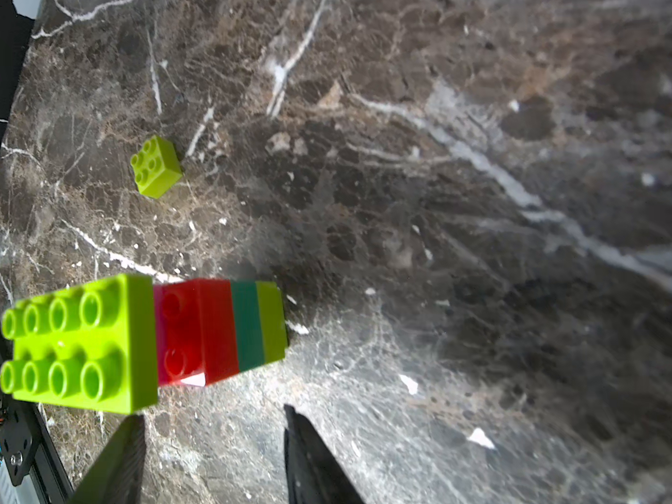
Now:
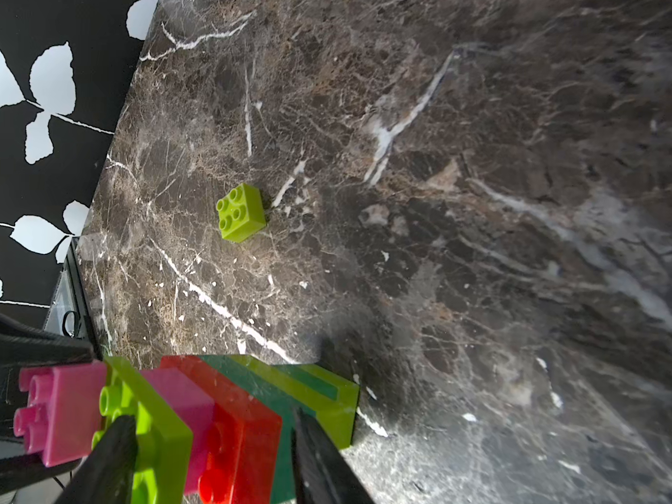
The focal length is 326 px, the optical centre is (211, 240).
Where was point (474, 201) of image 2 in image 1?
[355, 112]
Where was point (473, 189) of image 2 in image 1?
[353, 103]
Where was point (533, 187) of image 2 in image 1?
[395, 92]
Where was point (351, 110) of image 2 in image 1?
[250, 54]
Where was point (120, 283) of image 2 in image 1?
[31, 275]
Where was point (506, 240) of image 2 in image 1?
[381, 138]
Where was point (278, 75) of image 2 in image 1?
[180, 33]
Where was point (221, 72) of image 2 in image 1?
[123, 38]
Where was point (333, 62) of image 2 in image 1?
[229, 14]
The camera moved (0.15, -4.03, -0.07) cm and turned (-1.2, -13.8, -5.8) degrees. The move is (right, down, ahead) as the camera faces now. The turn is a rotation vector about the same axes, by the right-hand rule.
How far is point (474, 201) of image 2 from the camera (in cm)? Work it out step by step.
Match in image 1: (355, 112)
Lens distortion: small, but non-square pixels can throw off triangulation
Estimated depth ≈ 14.9 cm
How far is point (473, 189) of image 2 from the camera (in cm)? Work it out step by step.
Match in image 1: (353, 103)
Lens distortion: small, but non-square pixels can throw off triangulation
Estimated depth ≈ 15.0 cm
